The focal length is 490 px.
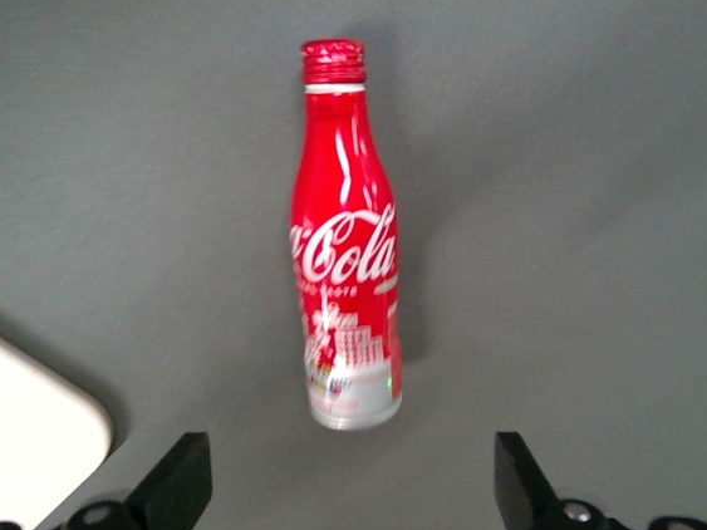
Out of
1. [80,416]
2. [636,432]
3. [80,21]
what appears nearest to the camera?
[80,21]

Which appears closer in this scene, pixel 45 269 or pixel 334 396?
pixel 334 396

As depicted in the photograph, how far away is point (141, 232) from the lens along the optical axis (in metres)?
0.255

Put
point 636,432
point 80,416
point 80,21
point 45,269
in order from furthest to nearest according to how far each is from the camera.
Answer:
1. point 636,432
2. point 80,416
3. point 45,269
4. point 80,21

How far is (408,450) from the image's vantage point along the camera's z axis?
0.306 m

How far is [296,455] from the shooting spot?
0.994ft

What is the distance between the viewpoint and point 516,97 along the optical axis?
0.241 m

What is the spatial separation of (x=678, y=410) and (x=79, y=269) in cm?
37.4

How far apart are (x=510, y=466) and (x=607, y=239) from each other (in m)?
0.196

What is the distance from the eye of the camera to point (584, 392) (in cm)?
29.8

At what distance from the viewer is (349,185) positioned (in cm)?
19.1

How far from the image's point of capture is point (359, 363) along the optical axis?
21.8cm

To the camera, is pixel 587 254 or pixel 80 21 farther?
pixel 587 254

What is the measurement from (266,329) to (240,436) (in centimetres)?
7.4

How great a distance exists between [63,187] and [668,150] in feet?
1.032

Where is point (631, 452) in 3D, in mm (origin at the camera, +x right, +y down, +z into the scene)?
(189, 128, 315)

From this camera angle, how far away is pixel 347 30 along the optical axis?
0.227 m

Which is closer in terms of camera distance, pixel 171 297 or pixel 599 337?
pixel 171 297

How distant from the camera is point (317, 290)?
204 mm

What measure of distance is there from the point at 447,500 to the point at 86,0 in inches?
13.59

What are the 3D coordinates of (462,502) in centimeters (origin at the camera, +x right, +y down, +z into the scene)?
(7.4, 16.2, 32.1)

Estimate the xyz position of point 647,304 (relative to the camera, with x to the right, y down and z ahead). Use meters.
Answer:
(0.177, 0.024, 0.281)

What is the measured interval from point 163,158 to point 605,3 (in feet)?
0.748
